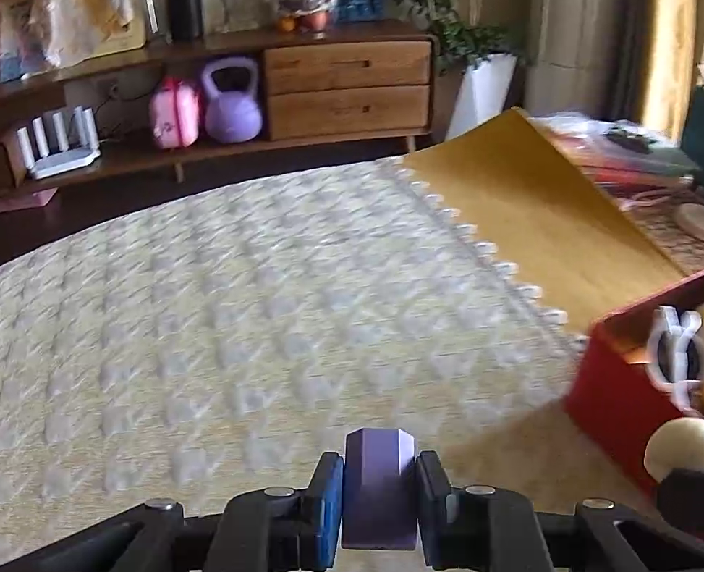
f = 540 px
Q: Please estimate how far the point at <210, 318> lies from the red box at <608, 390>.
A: 28.5cm.
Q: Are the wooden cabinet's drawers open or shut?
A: Shut
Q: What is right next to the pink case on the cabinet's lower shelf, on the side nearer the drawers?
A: A purple kettlebell
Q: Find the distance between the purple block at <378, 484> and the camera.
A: 13.8cm.
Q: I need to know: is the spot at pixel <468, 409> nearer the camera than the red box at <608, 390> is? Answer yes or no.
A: No.
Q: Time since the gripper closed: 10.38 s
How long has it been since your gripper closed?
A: 10.38 s
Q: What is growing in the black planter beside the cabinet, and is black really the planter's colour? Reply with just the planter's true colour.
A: White
